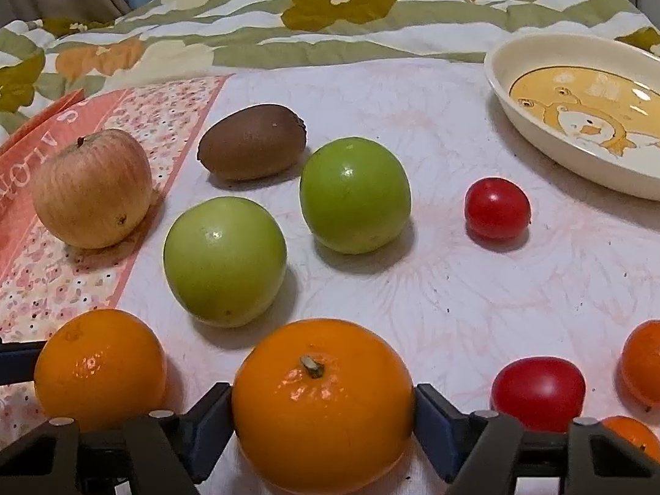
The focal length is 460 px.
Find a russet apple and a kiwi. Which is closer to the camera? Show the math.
Russet apple: pixel (93, 195), depth: about 21.8 cm
Kiwi: pixel (252, 143), depth: about 25.2 cm
Depths: 21.8 < 25.2
Answer: russet apple
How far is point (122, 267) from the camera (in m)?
0.245
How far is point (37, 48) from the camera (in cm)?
98.2
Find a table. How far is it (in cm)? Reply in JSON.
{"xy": [589, 287], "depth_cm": 19.1}
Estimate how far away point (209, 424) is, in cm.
11.0
